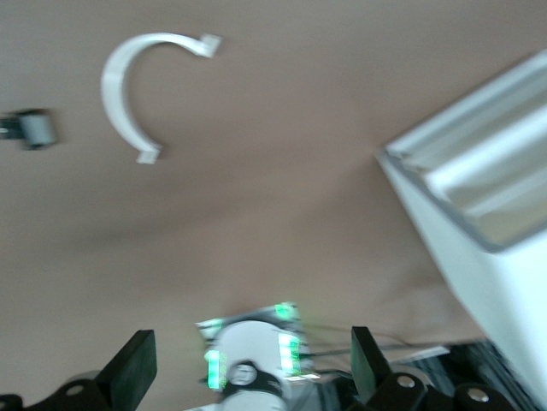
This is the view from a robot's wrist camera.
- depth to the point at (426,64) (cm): 46.4
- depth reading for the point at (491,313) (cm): 40.3
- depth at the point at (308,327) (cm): 69.1
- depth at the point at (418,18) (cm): 43.6
